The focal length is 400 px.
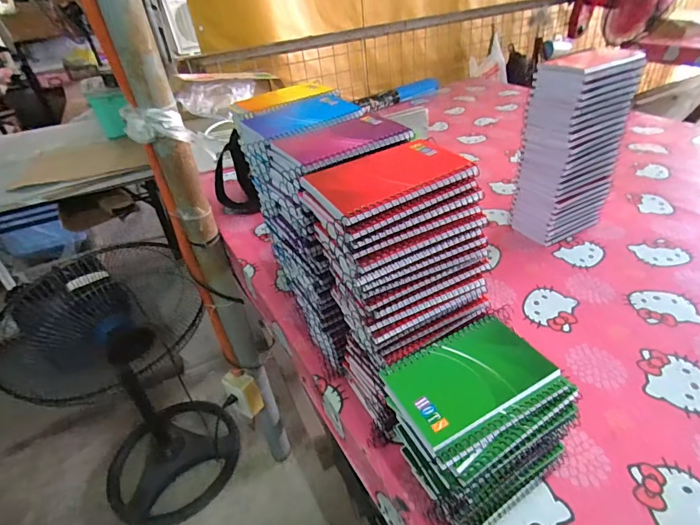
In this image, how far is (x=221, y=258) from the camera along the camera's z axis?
84.5 centimetres

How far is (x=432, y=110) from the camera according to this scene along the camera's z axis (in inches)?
52.68

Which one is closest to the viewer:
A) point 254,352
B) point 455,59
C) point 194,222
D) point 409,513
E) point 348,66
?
point 409,513

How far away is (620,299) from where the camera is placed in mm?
580

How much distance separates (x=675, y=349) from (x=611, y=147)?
325 millimetres

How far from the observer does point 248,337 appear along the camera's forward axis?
1.015 m

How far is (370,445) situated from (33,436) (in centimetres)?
170.3

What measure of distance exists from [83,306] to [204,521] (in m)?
0.735

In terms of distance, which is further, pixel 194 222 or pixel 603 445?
pixel 194 222

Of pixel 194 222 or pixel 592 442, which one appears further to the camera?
pixel 194 222

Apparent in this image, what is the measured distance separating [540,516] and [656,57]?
7.356 feet

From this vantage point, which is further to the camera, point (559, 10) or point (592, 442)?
point (559, 10)

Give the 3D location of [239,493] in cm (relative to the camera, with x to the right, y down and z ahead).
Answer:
(-33.4, 70.3, 123.6)

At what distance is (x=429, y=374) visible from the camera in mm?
347

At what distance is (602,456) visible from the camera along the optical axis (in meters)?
0.412

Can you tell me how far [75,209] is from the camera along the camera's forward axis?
1509mm

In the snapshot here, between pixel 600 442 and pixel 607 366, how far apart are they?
4.35 inches

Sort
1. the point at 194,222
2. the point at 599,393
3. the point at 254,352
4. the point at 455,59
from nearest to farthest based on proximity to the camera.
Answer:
the point at 599,393, the point at 194,222, the point at 254,352, the point at 455,59

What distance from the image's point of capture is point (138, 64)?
24.50 inches

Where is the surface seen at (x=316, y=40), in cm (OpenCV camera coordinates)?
(-10.9, -73.9, 134.8)

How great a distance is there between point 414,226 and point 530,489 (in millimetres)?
286

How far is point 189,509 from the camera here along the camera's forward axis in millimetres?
1221

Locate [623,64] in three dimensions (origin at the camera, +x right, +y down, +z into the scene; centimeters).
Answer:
(38.4, -27.8, 55.5)
